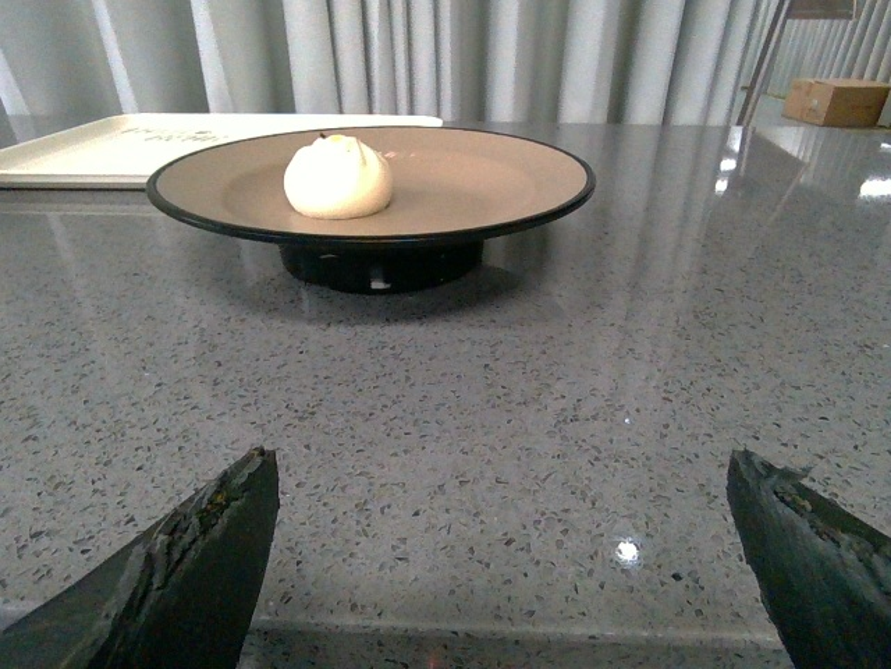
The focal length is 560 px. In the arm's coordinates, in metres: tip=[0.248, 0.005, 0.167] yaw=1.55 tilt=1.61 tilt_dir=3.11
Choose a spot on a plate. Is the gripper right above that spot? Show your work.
Plate: at (465, 184)
Spot straight below the gripper: (487, 643)
Gap right in the image ≈ 0.005 m (measured in the arm's xy plane; from this camera angle, the point appears left of the landing spot)
Gap up in the image ≈ 0.273 m
Image right, in the arm's axes = (cos(yaw), sin(yaw)) = (cos(1.55), sin(1.55)) = (0.021, 1.000)
Image up, in the arm's axes = (-sin(yaw), cos(yaw)) = (-1.000, 0.021)
Move = gap right × image right + gap up × image up = 0.005 × (0.021, 1.000) + 0.273 × (-1.000, 0.021) = (-0.273, 0.011) m
Target = tip + move = (0.248, 0.005) + (-0.273, 0.011) = (-0.025, 0.016) m
Length of the move = √((-0.273)² + 0.011²) = 0.273 m
Lined up (within 0.02 m)? 0.273 ≥ 0.02, so no
